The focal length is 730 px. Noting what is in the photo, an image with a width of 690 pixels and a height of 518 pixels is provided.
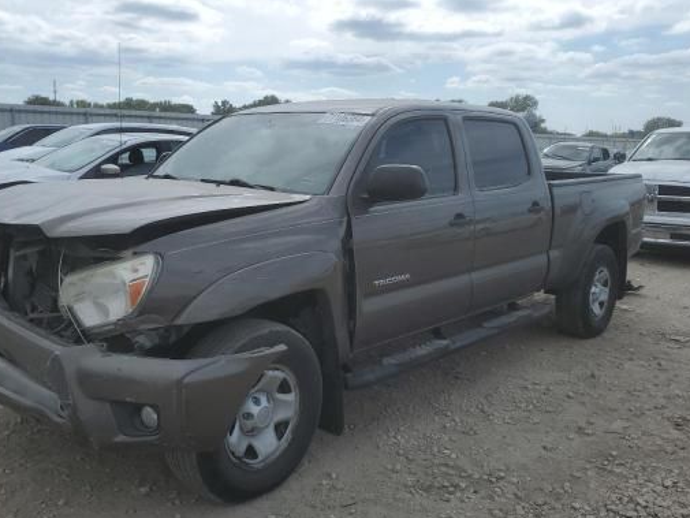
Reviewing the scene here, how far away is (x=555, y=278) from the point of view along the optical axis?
5768 mm

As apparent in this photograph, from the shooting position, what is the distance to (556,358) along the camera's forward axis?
5.79 metres

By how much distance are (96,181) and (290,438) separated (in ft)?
6.64

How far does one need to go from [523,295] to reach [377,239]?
1.96m

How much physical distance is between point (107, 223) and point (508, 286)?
3.05 m

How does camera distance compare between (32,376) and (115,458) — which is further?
(115,458)

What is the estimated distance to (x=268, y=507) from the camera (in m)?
3.35

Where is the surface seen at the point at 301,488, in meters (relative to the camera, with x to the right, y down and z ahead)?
(-0.22, 1.13, 3.54)

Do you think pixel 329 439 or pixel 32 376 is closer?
pixel 32 376

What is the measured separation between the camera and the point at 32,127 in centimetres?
1639

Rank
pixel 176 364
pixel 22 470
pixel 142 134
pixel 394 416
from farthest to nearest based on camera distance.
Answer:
pixel 142 134 → pixel 394 416 → pixel 22 470 → pixel 176 364

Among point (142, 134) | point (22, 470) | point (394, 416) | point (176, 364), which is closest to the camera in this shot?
point (176, 364)

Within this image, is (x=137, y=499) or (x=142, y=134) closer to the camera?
(x=137, y=499)

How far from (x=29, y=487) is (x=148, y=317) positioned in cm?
120

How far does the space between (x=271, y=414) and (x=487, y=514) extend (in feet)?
3.66

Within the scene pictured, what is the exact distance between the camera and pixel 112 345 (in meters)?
2.99

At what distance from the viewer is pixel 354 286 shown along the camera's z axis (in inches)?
151

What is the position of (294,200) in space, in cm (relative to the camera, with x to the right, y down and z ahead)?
(-26, -30, 369)

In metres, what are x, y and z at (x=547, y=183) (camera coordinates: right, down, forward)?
(1.53, -0.57, 5.62)

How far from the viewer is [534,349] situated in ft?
19.7

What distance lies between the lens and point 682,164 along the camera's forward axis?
10843 mm

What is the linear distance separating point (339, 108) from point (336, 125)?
0.27 meters

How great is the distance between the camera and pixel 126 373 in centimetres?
282
